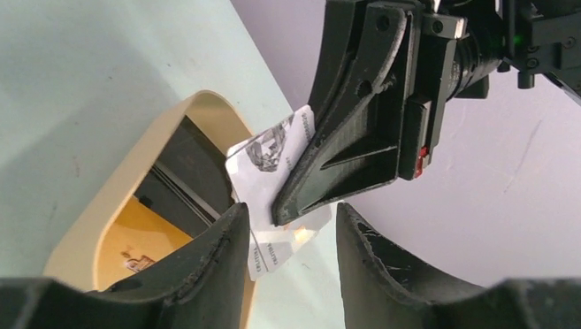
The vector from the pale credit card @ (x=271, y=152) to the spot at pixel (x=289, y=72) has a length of 0.421 m.
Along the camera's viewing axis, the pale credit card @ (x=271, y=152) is 0.182 m out.
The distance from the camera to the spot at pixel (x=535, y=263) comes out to 0.683 m.
